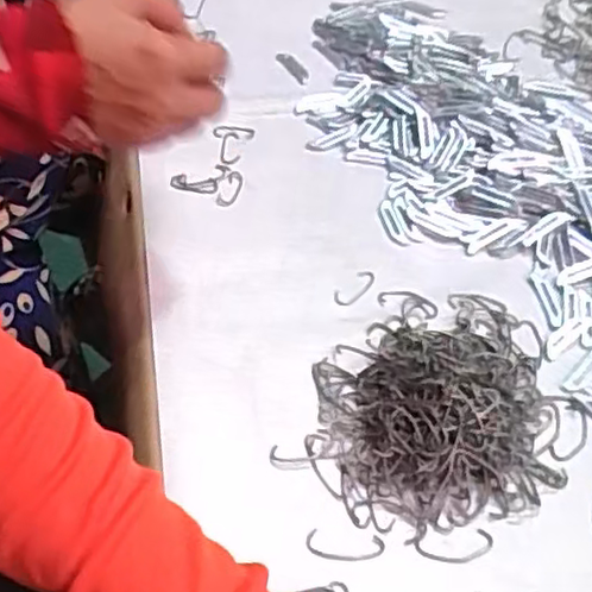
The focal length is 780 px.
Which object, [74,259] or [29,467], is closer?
[29,467]

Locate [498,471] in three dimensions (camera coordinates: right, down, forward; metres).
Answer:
(0.106, 0.092, 0.416)

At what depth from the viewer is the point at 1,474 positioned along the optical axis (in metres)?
0.294

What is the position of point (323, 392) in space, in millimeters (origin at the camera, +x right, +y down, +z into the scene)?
(15, 55, 446)

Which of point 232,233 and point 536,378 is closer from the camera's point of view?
point 536,378

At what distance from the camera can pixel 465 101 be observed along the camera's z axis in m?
0.590

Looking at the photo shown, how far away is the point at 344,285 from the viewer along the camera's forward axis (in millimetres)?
497

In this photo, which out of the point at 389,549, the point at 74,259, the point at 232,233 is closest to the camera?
the point at 389,549

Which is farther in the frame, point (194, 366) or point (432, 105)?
point (432, 105)

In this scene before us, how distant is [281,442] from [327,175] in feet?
0.727

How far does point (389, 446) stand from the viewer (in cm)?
41.3

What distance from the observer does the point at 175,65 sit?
0.410 m

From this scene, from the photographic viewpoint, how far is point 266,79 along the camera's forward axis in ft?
2.070

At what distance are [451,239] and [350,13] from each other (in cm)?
26.8

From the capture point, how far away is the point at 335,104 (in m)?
0.609

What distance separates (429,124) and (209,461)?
0.313 meters

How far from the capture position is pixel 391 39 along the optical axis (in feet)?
2.145

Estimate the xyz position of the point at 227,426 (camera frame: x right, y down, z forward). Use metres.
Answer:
(-0.038, 0.072, 0.429)

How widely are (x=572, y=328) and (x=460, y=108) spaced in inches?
7.61

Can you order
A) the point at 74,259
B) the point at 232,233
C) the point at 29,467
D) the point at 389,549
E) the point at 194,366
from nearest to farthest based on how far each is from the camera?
the point at 29,467, the point at 389,549, the point at 194,366, the point at 232,233, the point at 74,259

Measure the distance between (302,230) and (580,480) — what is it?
229 millimetres

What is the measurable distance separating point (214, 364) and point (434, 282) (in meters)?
0.150

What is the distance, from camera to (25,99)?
0.391 m
